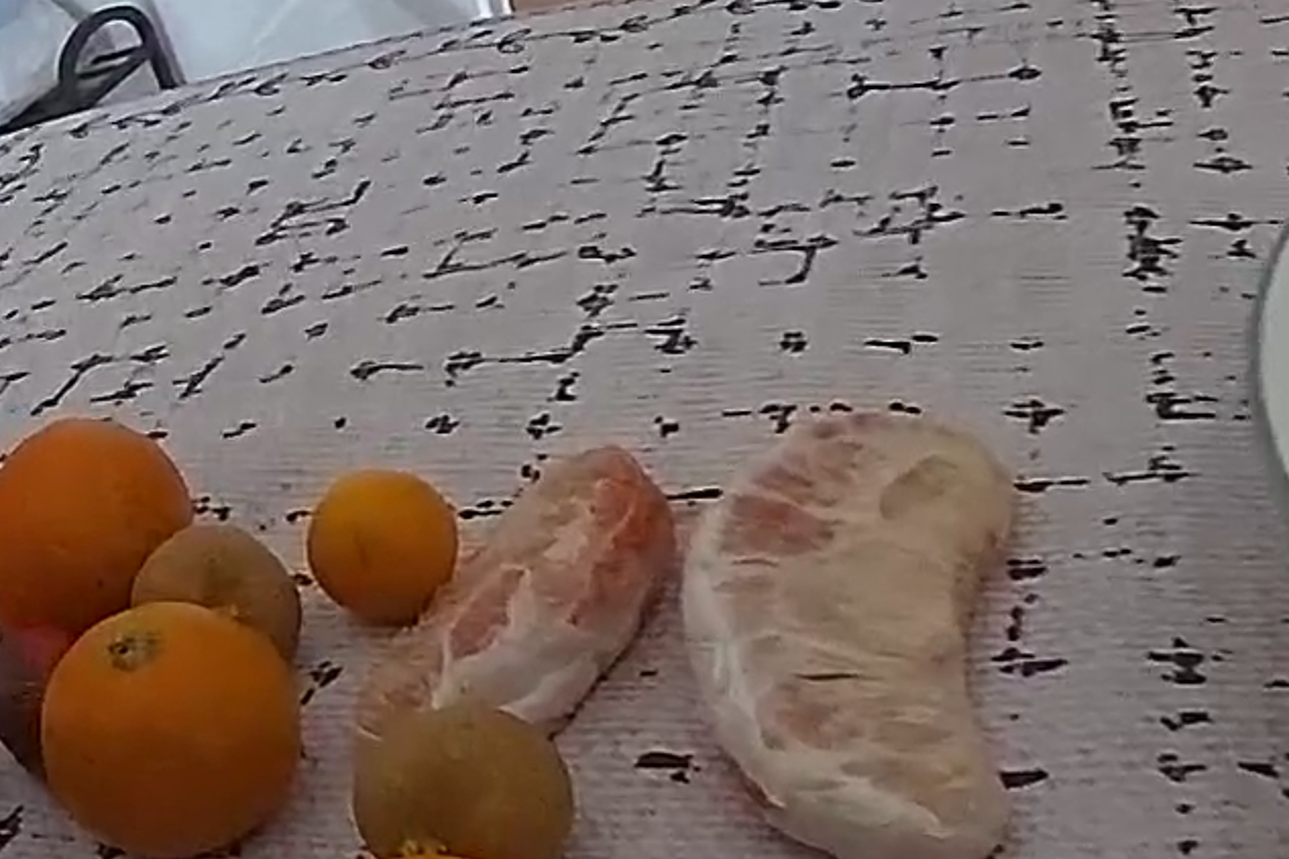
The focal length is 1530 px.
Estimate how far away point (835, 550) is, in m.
0.208
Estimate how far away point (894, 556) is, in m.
0.207
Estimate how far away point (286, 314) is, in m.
0.353
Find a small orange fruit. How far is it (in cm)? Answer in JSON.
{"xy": [167, 723], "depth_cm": 20.5}
